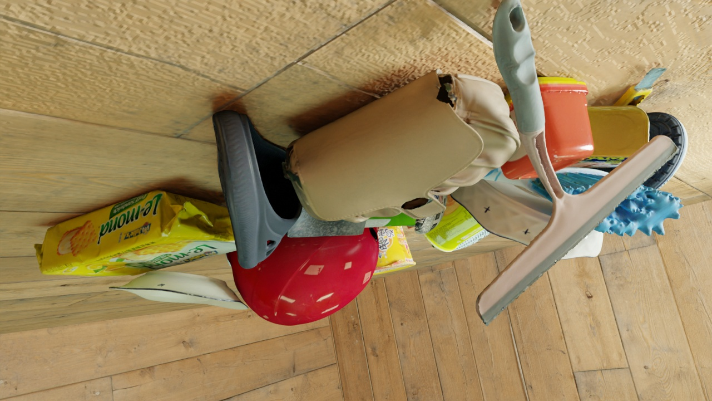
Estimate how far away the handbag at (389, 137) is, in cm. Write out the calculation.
Opposite edges: (303, 207), (506, 103)
True span across the view ≈ 20.9 cm
Span in the image = √((506 − 303)² + (207 − 103)²) = 228 px
Focal length ≈ 510 px
Distance from the camera = focal length × true span / span in the image = 510 × 20.9 / 228 = 46.8 cm
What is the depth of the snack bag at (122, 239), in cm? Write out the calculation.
Opposite edges: (36, 258), (228, 213)
True span across the view ≈ 25.1 cm
Span in the image = √((228 − 36)² + (258 − 213)²) = 197 px
Distance from the camera = focal length × true span / span in the image = 510 × 25.1 / 197 = 65.0 cm
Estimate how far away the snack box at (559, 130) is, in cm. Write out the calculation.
Opposite edges: (555, 76), (556, 170)
True span across the view ≈ 9.2 cm
Span in the image = √((556 − 555)² + (170 − 76)²) = 94 px
Distance from the camera = focal length × true span / span in the image = 510 × 9.2 / 94 = 49.9 cm
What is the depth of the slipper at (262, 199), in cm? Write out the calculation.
Opposite edges: (224, 110), (259, 263)
True span across the view ≈ 15.4 cm
Span in the image = √((259 − 224)² + (263 − 110)²) = 157 px
Distance from the camera = focal length × true span / span in the image = 510 × 15.4 / 157 = 50.0 cm
